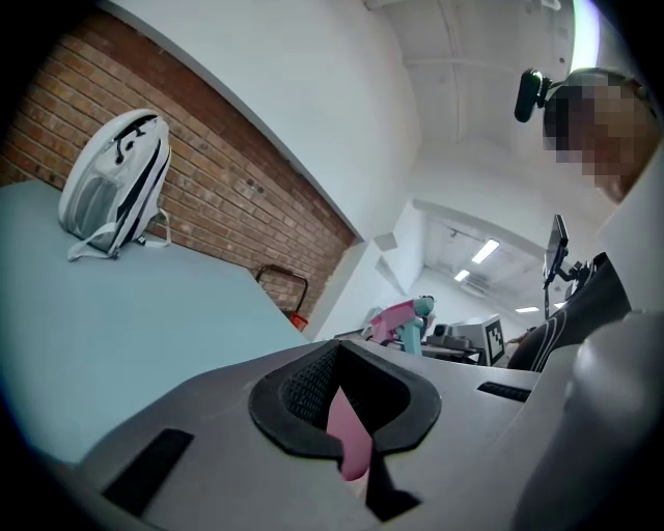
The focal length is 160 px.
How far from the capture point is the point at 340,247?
5.104ft

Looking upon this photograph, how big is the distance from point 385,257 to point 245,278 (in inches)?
73.01

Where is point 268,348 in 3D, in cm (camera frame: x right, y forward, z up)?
(-18.9, 39.5, -24.1)

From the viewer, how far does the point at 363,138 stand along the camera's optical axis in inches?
37.80

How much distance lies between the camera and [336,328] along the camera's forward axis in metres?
1.797

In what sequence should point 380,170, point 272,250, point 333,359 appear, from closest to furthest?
point 333,359 → point 272,250 → point 380,170

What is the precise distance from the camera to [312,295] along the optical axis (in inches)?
60.29

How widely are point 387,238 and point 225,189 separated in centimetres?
144.3

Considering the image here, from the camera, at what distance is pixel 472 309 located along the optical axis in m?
4.361

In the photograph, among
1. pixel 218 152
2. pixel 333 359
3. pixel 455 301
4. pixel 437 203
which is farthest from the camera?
pixel 455 301

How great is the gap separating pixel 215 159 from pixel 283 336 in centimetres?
82.3

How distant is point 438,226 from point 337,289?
3.081 metres

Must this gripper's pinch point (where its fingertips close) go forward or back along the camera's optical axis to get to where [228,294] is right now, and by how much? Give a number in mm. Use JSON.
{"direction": "forward", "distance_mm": 418}

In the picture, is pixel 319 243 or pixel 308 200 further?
pixel 319 243

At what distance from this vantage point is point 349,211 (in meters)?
1.187

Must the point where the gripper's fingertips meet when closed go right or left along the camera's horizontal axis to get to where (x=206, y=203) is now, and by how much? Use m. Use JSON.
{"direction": "left", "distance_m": 0.615}

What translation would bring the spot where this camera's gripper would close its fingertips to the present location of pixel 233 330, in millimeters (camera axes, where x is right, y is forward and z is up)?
(-291, 269, -133)

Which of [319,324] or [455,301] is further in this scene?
[455,301]

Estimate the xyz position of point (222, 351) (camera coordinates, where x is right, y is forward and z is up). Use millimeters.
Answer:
(-258, 288, -200)

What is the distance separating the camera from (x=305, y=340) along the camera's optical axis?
1.806ft

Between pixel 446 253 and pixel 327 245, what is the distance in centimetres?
439.0

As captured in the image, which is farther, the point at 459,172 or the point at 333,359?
the point at 459,172

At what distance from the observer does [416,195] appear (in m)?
1.542

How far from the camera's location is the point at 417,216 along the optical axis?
2.655 metres

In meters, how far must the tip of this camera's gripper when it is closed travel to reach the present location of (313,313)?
1.613

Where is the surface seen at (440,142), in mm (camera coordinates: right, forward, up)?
(1386, 1504, 1601)

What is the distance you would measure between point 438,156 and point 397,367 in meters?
2.364
